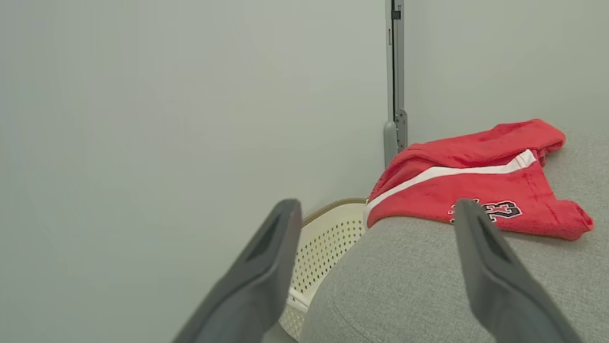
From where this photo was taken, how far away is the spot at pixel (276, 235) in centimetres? 9.2 centimetres
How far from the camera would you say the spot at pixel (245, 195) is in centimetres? 65.8 centimetres
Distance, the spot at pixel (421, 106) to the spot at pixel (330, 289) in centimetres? 80.3 centimetres
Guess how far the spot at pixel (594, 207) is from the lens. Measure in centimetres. 32.7 centimetres
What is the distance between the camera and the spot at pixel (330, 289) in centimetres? 33.5 centimetres
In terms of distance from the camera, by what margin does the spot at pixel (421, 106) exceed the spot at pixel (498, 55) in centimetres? 18.8 centimetres
